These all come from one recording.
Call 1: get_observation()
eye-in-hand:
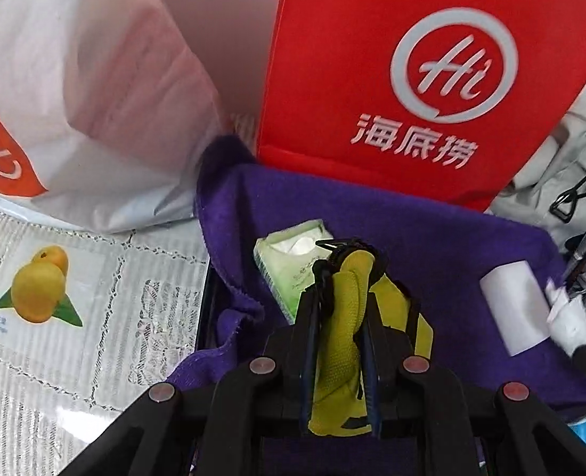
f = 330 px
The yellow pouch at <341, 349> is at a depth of 4.0 in.
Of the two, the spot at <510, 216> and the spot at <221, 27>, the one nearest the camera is the spot at <221, 27>.
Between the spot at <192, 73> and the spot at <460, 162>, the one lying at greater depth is the spot at <460, 162>.
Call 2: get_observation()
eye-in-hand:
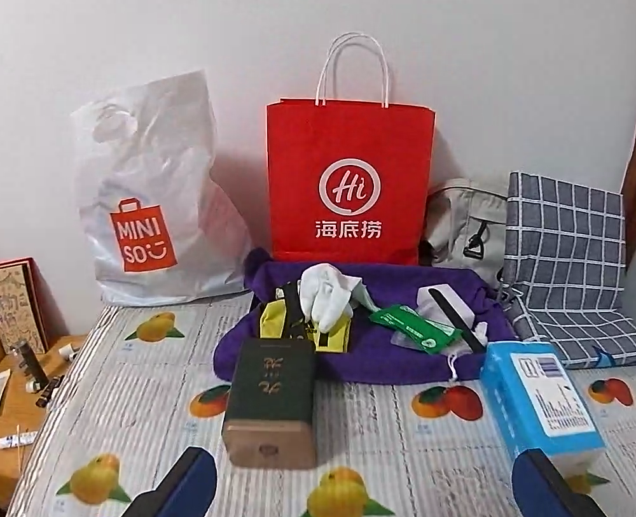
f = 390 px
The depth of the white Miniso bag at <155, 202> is 17.9 in.
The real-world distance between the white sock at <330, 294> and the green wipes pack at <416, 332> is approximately 4.6 in.
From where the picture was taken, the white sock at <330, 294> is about 18.3 in away.
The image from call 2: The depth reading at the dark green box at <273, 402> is 12.8 in.
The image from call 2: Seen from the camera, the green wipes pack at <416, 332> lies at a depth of 18.3 in.
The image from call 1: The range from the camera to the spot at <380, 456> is 6.4 in.
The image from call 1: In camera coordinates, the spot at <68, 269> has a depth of 8.3 in.
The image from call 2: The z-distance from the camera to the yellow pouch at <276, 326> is 18.3 in.
